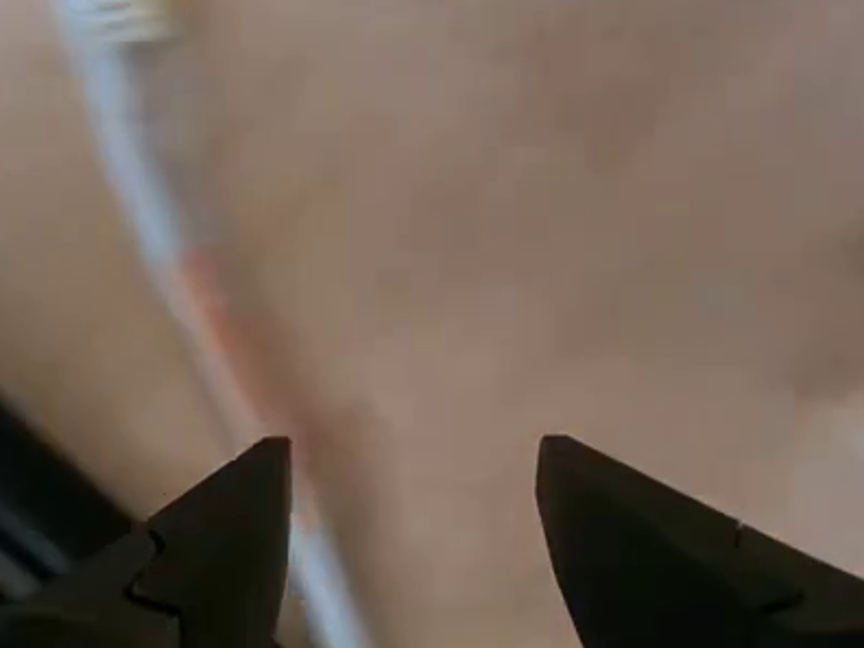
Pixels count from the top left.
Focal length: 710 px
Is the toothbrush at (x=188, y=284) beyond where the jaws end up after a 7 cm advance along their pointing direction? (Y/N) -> N
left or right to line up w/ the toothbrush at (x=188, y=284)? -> Should be left.
